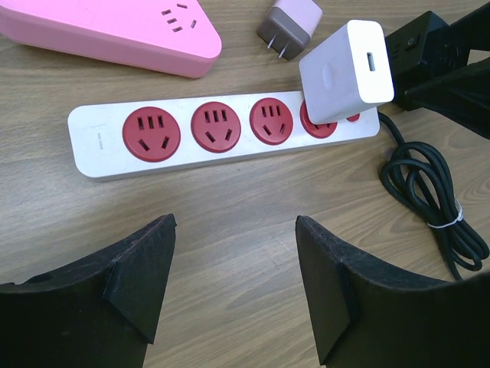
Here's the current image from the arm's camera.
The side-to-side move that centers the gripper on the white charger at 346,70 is 7.0 cm to the right.
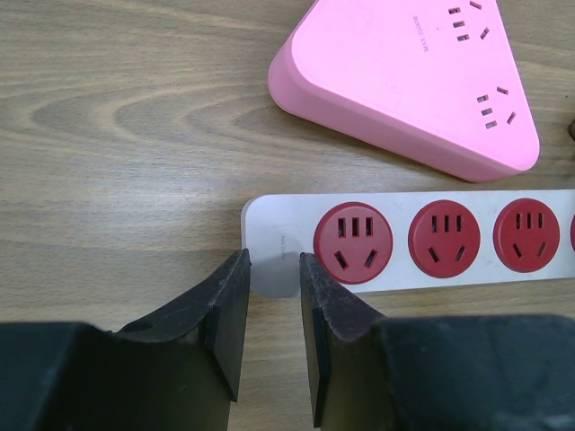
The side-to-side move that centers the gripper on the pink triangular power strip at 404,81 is 5.4 cm to the right.
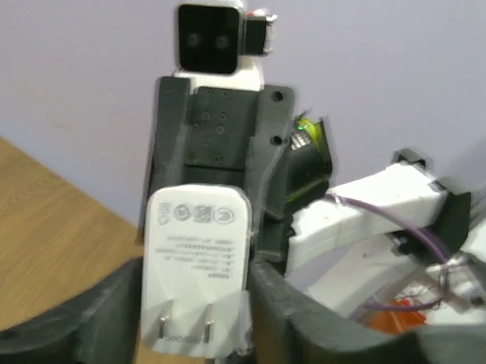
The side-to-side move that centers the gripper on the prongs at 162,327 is 1.1 cm to the left.
